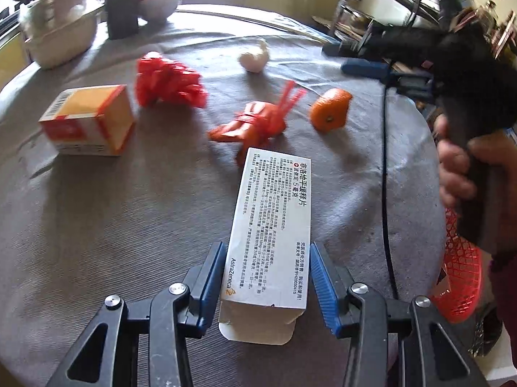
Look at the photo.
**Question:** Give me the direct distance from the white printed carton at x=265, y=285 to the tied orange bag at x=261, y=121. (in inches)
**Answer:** Approximately 5.1 inches.

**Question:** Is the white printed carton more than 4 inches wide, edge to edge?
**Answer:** no

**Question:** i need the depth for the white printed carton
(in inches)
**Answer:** The camera is 3.9 inches from the white printed carton.

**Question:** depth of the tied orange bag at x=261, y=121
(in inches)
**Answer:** Approximately 7.1 inches.

